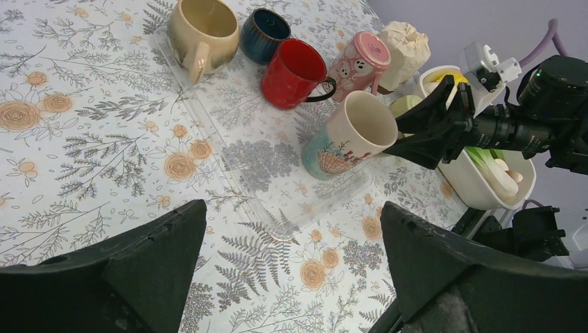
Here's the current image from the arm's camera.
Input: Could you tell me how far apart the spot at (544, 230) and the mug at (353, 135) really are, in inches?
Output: They're about 16.1 in apart.
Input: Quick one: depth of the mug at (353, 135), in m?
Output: Depth: 0.390 m.
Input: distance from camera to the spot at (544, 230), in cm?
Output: 51.3 cm from the camera.
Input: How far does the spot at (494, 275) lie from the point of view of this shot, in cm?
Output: Maybe 6.4 cm.
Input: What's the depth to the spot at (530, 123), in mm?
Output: It's about 376 mm away.
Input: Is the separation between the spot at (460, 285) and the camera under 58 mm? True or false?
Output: False
